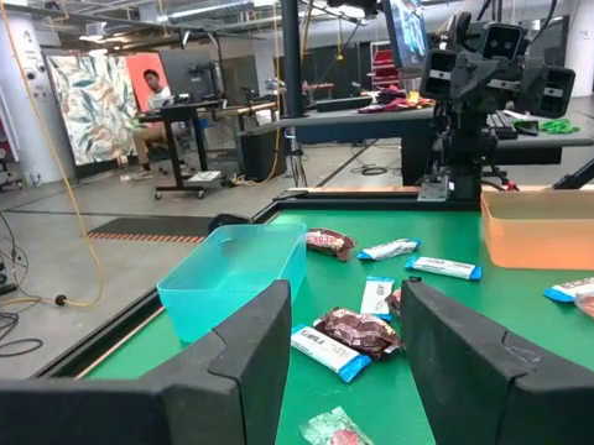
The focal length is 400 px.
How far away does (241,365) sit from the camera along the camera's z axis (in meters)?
0.06

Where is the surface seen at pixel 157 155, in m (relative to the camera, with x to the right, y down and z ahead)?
(-1.972, -0.955, 5.751)

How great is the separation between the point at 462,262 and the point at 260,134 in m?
4.29

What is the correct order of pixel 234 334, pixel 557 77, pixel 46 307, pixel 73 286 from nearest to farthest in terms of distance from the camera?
pixel 234 334, pixel 557 77, pixel 46 307, pixel 73 286

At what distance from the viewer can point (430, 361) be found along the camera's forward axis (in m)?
0.08

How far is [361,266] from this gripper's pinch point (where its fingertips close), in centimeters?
44.3

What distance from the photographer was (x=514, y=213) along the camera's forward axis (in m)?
0.57

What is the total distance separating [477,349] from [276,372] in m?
0.04

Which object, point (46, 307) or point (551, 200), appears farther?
point (46, 307)

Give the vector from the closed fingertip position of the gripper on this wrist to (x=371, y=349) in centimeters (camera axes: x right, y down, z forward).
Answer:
(5.3, 9.4, 24.7)

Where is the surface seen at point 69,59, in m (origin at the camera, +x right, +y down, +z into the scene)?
(-2.962, -2.123, 5.304)

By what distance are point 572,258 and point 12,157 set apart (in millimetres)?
6667

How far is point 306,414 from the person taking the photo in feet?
1.02

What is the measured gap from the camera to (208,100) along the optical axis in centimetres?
436.1

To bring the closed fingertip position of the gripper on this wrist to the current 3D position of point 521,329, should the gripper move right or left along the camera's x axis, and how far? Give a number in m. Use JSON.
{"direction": "right", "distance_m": 0.202}

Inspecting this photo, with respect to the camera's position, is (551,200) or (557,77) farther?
(551,200)

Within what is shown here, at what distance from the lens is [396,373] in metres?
0.34

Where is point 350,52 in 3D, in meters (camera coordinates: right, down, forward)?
(0.629, -1.983, 4.658)

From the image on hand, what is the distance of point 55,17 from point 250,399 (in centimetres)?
664.5

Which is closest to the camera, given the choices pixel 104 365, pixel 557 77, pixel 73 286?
pixel 104 365

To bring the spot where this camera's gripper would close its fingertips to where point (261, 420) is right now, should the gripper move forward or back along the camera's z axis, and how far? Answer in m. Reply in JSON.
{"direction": "back", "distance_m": 0.038}

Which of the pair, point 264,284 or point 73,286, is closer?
point 264,284

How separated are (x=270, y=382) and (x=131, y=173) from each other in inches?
237.51

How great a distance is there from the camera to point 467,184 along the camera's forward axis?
69.8 cm

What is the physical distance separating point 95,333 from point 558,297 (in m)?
0.49

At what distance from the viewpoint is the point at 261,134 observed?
15.244 ft

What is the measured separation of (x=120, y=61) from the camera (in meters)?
5.63
